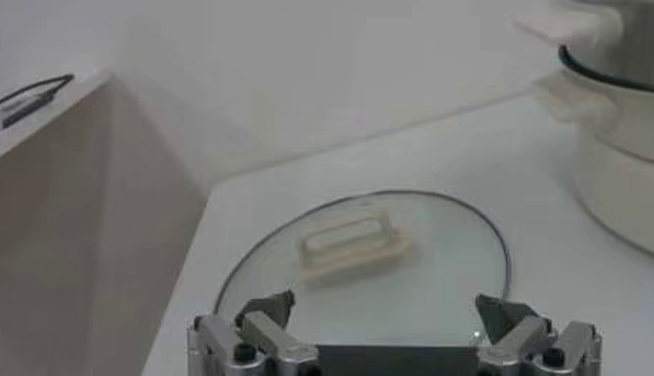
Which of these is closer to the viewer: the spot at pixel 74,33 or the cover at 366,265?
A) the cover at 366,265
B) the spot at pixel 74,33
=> A
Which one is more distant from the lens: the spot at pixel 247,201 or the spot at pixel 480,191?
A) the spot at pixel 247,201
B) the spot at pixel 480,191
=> A
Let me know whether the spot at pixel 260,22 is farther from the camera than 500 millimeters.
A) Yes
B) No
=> A
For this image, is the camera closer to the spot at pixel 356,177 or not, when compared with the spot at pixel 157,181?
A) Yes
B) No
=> A
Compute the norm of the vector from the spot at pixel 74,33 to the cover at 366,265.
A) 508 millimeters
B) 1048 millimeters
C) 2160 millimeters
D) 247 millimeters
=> A
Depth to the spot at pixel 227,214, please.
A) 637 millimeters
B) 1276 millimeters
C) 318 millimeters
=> A
